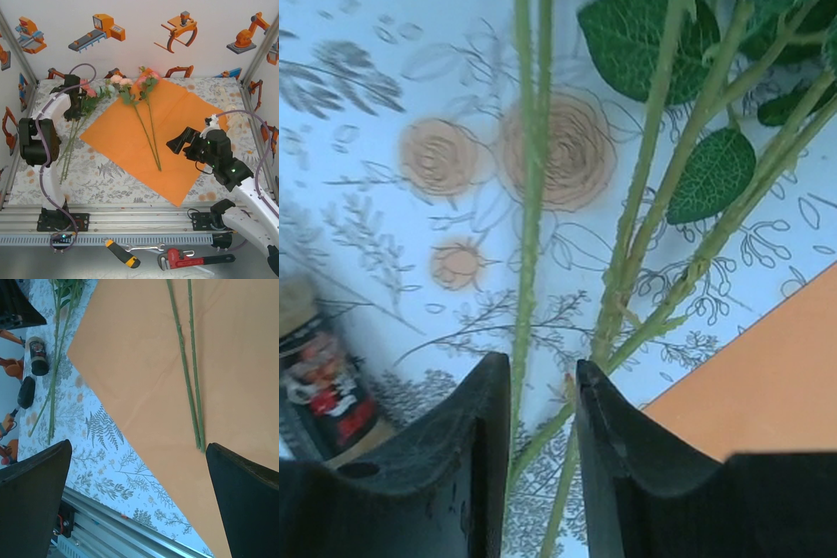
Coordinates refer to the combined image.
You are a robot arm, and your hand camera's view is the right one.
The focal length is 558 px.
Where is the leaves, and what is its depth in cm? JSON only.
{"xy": [713, 177], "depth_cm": 15.2}
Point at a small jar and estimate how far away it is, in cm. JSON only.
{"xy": [301, 368], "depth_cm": 20.4}
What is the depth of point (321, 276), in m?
0.222
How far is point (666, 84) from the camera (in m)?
0.143
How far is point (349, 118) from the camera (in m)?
0.193
